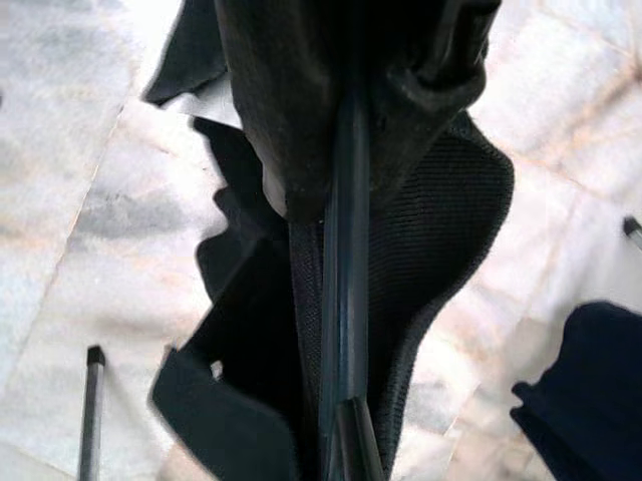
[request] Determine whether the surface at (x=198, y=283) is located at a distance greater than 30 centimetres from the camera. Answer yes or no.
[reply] yes
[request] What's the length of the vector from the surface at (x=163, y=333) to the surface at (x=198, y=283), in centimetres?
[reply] roughly 11.3 centimetres
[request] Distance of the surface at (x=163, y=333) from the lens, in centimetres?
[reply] Maybe 71.7 centimetres.
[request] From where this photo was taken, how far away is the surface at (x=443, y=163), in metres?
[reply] The surface at (x=443, y=163) sits about 0.100 metres away.
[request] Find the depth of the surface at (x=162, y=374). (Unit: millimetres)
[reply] Estimated at 170 millimetres.
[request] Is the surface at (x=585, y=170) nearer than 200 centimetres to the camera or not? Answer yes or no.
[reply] yes
